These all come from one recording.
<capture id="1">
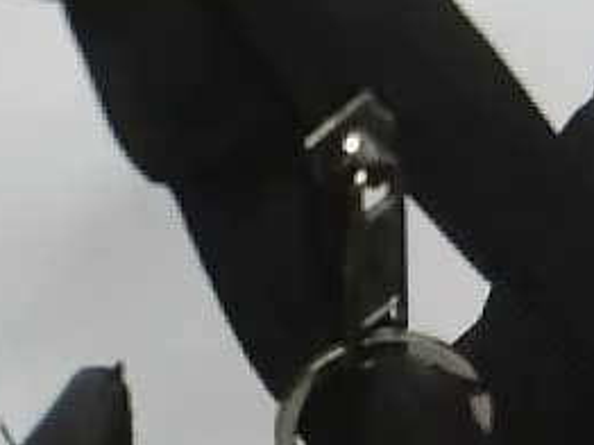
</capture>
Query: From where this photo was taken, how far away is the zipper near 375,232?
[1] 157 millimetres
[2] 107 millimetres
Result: 2
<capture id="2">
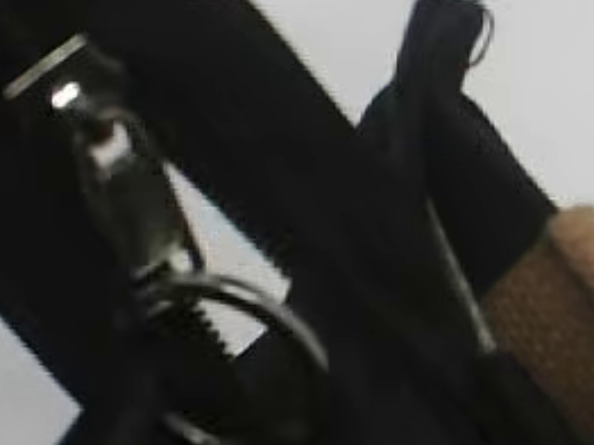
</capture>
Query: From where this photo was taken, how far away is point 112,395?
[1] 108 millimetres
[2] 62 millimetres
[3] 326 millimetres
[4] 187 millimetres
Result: 1
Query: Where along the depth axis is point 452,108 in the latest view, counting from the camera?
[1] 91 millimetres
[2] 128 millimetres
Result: 2
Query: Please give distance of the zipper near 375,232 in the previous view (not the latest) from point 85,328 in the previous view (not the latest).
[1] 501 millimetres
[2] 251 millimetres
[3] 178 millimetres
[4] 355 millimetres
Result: 2
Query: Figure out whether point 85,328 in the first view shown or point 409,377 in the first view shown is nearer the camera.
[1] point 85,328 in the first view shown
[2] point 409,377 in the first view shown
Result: 2
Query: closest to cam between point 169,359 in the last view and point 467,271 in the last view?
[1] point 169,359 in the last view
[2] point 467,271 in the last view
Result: 1
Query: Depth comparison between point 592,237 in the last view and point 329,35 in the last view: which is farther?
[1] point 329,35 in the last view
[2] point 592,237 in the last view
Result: 1
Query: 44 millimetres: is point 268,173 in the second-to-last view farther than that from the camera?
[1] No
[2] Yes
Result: 2
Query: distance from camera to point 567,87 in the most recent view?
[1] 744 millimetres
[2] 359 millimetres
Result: 2
